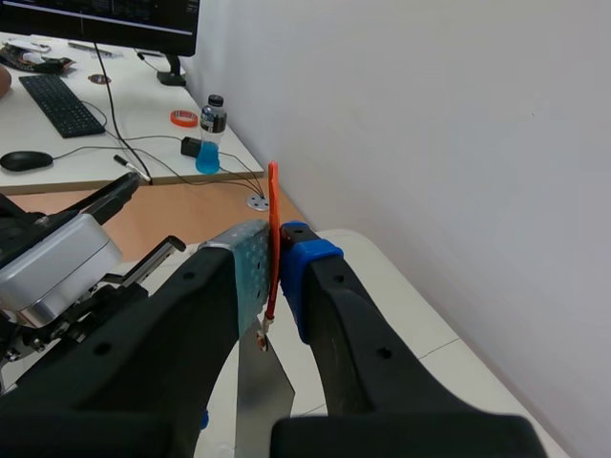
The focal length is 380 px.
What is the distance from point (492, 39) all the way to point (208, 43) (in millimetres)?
1114

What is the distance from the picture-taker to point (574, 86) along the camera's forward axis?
0.51 metres

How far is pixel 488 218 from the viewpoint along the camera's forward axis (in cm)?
63.3

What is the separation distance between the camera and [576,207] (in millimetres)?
525

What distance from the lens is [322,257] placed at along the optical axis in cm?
10.2

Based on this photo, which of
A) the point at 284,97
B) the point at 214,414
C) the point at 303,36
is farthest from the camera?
the point at 284,97

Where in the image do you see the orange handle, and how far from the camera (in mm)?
(274, 239), 122 mm

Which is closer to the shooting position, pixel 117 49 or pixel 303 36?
pixel 303 36

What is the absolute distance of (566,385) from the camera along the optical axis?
1.846 feet

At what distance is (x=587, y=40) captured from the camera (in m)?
0.49

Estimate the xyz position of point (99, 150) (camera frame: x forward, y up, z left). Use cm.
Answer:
(100.7, 20.8, 57.6)

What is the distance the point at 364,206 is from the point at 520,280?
0.37 meters

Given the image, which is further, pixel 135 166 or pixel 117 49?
pixel 117 49

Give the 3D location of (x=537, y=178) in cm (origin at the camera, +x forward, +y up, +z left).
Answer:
(56.0, 7.2, -34.4)

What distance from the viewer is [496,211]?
0.62m

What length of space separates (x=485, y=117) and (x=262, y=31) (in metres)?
0.76

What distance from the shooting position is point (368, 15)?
2.522 ft

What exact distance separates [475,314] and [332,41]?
0.67 meters
